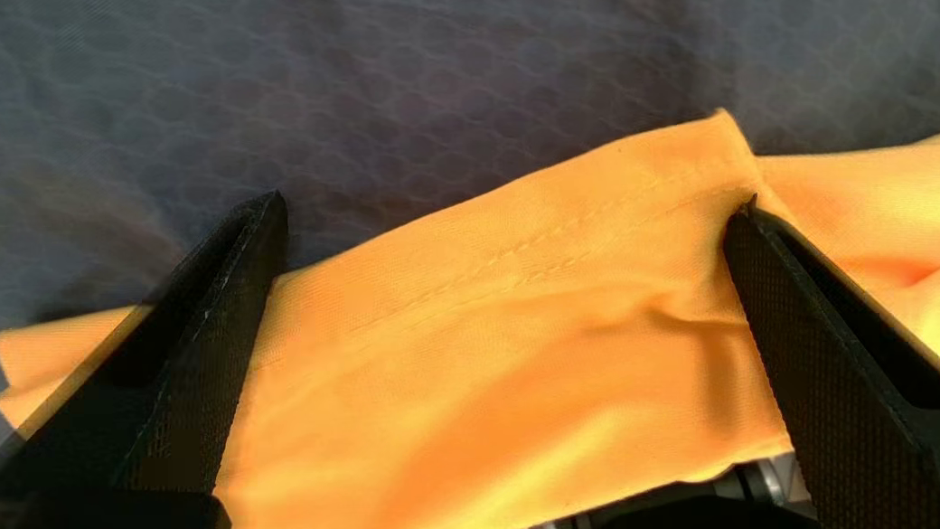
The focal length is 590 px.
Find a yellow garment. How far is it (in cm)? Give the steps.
Position in the image: (506, 374)
Opposite edges: (586, 155), (677, 479)
Apparent size = √((677 − 586)² + (479 − 155)²) = 337 px
Actual size ≈ 7.5 cm
Depth = focal length × actual size / apparent size = 590 × 7.5 / 337 = 13.1 cm
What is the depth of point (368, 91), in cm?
10.8
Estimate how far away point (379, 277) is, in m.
0.124
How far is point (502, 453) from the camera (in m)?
0.124
